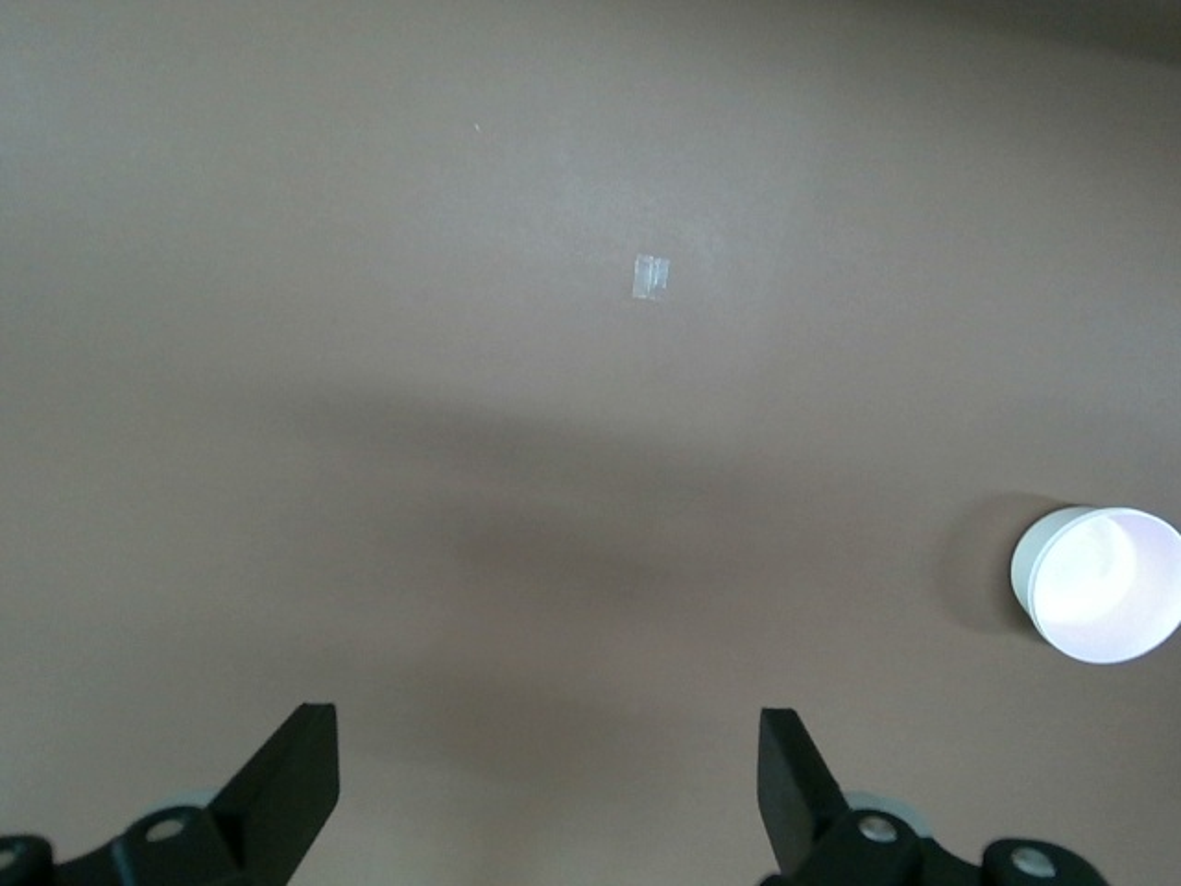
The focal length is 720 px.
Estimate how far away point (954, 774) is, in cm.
60.8
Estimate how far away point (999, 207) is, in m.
0.521
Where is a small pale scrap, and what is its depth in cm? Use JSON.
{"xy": [646, 277], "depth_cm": 52.9}
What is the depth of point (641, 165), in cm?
51.5
